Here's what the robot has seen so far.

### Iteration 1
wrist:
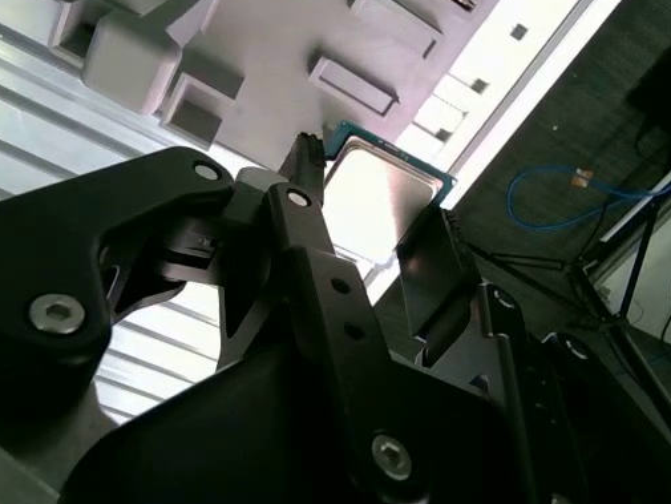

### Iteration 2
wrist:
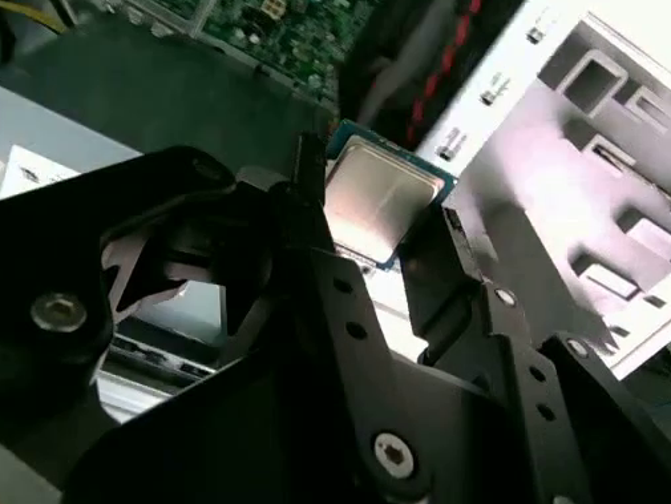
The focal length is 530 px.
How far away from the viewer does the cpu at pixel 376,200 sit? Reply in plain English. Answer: Seen from the camera, the cpu at pixel 376,200 lies at a depth of 14.9 centimeters.
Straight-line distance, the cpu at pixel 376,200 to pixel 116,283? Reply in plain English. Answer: The 3D distance between the cpu at pixel 376,200 and pixel 116,283 comes to 7.9 centimeters.
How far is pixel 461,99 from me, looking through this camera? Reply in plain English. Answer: From the look of it, pixel 461,99 is 16.4 centimeters from the camera.
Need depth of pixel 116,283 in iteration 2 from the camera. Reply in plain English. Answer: The image puts pixel 116,283 in iteration 2 at a depth of 9.1 centimeters.
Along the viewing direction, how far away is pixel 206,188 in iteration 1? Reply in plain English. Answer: From the lens, pixel 206,188 in iteration 1 is about 10.1 centimeters away.
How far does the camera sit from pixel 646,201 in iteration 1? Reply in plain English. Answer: From where the picture was taken, pixel 646,201 in iteration 1 is about 108.5 centimeters away.
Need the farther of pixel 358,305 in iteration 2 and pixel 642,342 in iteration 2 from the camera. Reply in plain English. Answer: Comparing how far pixel 358,305 in iteration 2 and pixel 642,342 in iteration 2 are from the camera, the farther is pixel 642,342 in iteration 2.
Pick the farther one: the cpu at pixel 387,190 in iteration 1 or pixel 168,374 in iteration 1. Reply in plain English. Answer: Of the cpu at pixel 387,190 in iteration 1 and pixel 168,374 in iteration 1, the more distant from the viewpoint is pixel 168,374 in iteration 1.
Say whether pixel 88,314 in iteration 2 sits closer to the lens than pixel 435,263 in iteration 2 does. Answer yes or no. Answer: Yes.
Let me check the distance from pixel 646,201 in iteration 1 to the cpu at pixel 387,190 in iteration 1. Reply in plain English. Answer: A straight line from pixel 646,201 in iteration 1 to the cpu at pixel 387,190 in iteration 1 would be 113.6 centimeters long.
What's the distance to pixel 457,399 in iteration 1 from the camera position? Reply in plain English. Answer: Relative to the camera, pixel 457,399 in iteration 1 sits at a depth of 8.7 centimeters.
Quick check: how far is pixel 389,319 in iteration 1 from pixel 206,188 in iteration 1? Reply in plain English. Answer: The actual distance between pixel 389,319 in iteration 1 and pixel 206,188 in iteration 1 is close to 153.4 centimeters.
